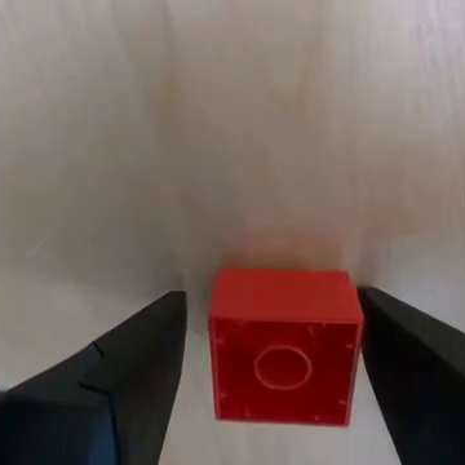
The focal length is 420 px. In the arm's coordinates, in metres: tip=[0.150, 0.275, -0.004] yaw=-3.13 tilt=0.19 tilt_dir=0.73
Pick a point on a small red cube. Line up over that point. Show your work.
Small red cube: at (284, 345)
Where the gripper would land: (275, 306)
Gap right in the image ≈ 0.003 m
Gap up in the image ≈ 0.007 m (measured parallel to the ground, though from here the point appears below the landing spot)
Image right, in the arm's axes = (cos(yaw), sin(yaw)) = (cos(-3.13), sin(-3.13)) = (-1.000, -0.012)
Image up, in the arm's axes = (-sin(yaw), cos(yaw)) = (0.012, -1.000)
Move = gap right × image right + gap up × image up = 0.003 × (-1.000, -0.012) + 0.007 × (0.012, -1.000) = (-0.003, -0.007) m
New position = tip + move = (0.150, 0.275) + (-0.003, -0.007) = (0.147, 0.268) m
Distance to move = √((-0.003)² + (-0.007)²) = 0.008 m
Lined up before the move (within 0.02 m)? 0.008 < 0.02, so yes
